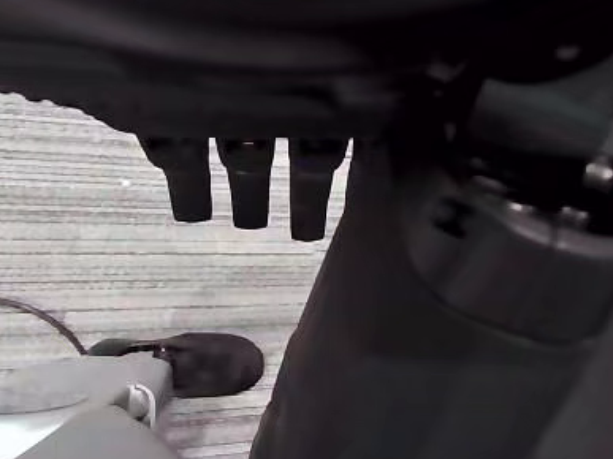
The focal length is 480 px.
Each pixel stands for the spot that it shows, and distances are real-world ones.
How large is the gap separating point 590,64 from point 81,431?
7.94 inches

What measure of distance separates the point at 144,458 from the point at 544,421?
13.1 cm

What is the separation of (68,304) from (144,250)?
3.83 inches

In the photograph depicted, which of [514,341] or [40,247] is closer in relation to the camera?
[514,341]

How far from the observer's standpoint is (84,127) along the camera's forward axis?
55.7 centimetres

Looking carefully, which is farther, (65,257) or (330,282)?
(65,257)

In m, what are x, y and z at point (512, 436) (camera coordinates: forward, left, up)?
(0.066, -0.029, -0.029)

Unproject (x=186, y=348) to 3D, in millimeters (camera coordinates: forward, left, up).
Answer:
(527, 132, -132)

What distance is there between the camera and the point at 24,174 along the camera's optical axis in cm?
53.3

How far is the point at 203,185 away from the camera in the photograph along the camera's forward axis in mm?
141

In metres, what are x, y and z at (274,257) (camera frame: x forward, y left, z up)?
(0.586, 0.038, -0.034)

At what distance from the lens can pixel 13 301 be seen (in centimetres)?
50.8

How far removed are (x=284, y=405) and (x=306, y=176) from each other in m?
0.06

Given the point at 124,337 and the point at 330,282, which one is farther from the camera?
the point at 124,337

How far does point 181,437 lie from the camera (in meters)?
0.53

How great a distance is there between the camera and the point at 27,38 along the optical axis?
53 mm

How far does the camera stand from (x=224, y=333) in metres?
0.55

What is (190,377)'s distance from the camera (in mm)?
518

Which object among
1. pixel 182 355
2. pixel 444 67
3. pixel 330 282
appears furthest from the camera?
pixel 182 355

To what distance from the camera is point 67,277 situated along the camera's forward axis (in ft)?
1.72

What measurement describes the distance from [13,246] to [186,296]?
0.19 metres

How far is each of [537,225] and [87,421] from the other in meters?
0.21

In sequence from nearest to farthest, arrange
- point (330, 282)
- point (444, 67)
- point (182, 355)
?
1. point (444, 67)
2. point (330, 282)
3. point (182, 355)
